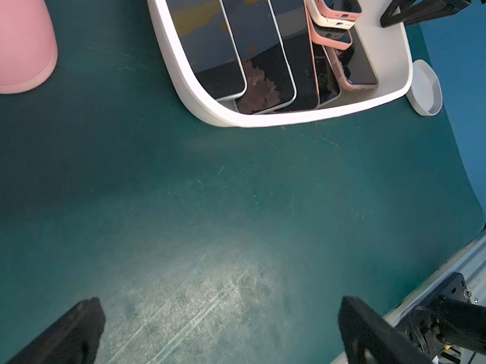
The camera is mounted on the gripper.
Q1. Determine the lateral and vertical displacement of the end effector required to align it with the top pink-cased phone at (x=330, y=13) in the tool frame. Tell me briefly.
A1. You'd move 139 mm right and 99 mm up.

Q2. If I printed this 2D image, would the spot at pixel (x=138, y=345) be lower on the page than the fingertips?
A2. Yes.

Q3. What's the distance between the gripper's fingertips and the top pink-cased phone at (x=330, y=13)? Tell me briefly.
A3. 343 mm, roughly.

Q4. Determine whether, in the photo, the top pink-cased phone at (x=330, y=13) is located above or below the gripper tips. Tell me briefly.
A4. The top pink-cased phone at (x=330, y=13) appears above the gripper tips in the photo.

